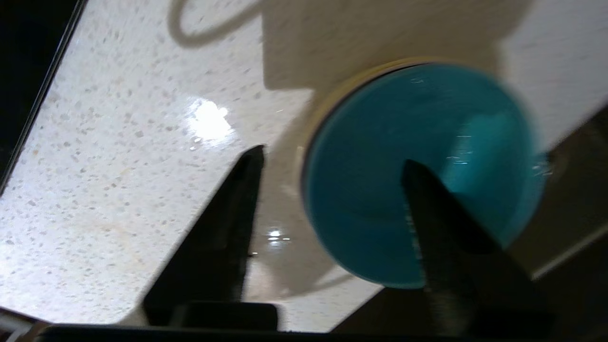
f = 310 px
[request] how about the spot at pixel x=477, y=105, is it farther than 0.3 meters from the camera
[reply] Nope
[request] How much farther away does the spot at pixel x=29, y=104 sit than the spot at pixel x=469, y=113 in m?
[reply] 0.03 meters
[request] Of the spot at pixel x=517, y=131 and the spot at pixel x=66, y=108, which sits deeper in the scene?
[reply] The spot at pixel x=66, y=108
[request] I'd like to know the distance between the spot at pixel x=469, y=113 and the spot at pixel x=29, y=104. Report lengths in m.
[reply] 0.24 meters
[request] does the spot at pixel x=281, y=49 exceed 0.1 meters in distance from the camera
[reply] Yep
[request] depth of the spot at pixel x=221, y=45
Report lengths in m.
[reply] 0.17 meters
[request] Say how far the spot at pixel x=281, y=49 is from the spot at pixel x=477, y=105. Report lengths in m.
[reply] 0.11 meters
